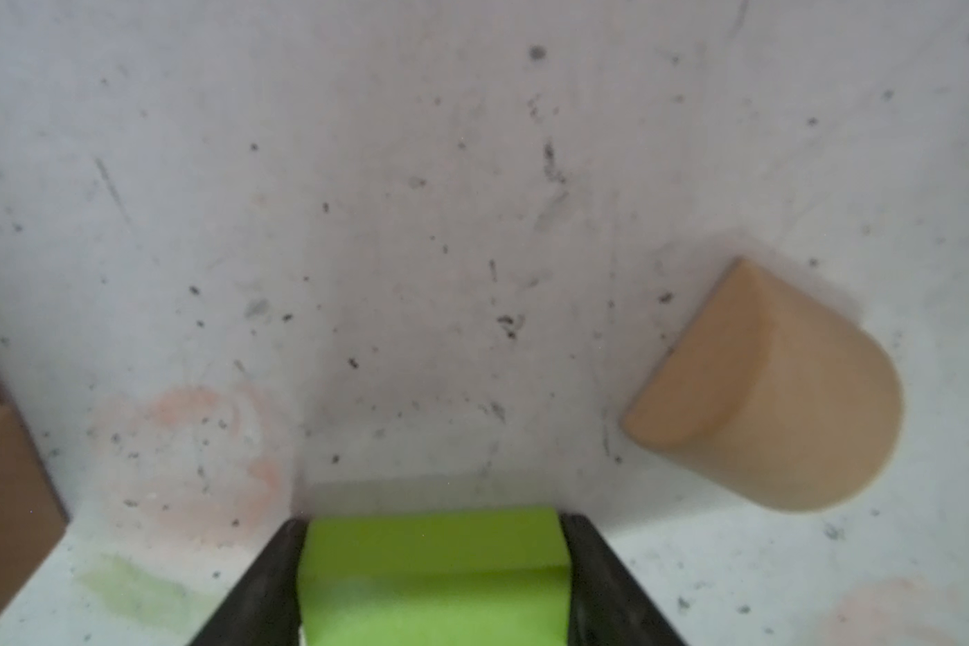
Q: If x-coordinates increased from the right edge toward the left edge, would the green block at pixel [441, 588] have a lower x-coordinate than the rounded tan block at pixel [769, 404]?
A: no
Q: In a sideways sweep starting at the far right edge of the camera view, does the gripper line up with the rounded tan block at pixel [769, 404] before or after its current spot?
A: before
